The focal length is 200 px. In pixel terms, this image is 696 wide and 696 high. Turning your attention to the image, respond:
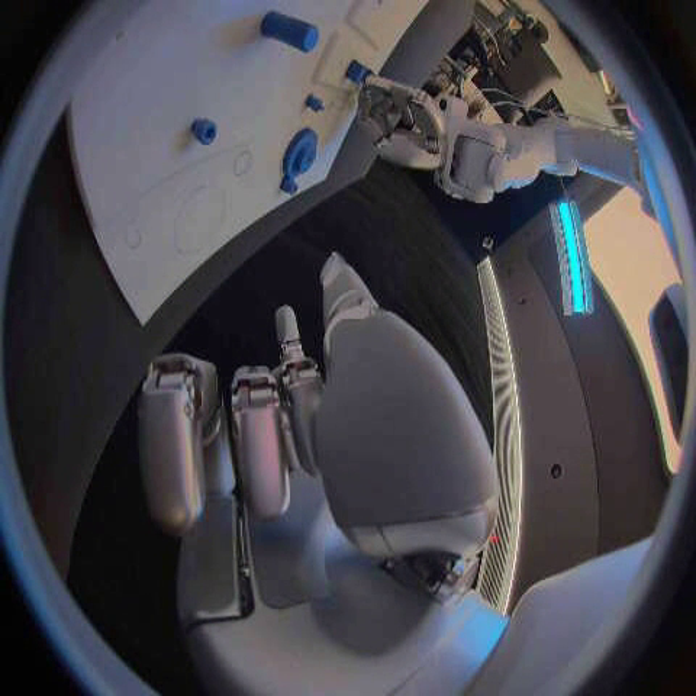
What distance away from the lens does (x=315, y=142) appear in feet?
0.682

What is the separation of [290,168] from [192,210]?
140 mm

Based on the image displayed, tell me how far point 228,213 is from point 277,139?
87 mm

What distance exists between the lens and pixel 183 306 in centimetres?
20.2

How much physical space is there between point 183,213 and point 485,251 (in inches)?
131.02

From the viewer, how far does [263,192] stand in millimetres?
211

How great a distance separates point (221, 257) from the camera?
0.236 m

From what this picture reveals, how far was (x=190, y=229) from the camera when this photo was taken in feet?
0.455

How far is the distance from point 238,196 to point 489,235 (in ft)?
10.886

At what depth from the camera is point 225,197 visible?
0.157 meters

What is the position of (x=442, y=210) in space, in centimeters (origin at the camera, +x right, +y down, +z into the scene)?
(142.0, -156.3, 230.5)

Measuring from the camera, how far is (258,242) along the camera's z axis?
0.314 meters

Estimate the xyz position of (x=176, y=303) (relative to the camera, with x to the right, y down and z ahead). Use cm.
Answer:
(-20.4, -4.3, 18.4)

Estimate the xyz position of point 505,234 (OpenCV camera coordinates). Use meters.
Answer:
(2.472, -1.391, 2.168)

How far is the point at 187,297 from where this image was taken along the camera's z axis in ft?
0.666

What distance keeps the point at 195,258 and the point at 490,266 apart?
3.236 meters

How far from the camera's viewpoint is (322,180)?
1.186 ft

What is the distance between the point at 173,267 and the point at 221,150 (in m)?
0.100
